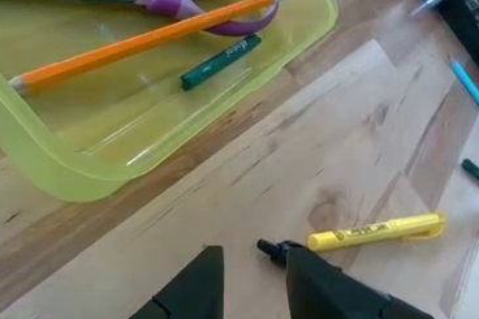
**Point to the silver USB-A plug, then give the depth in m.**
can't see any silver USB-A plug

**How far sideways, vertically and forward or back is the orange pencil seen at (145, 42) from the tool tip in m? Just the number. Count left and up and forward as positive.**
[0.045, 0.056, 0.104]

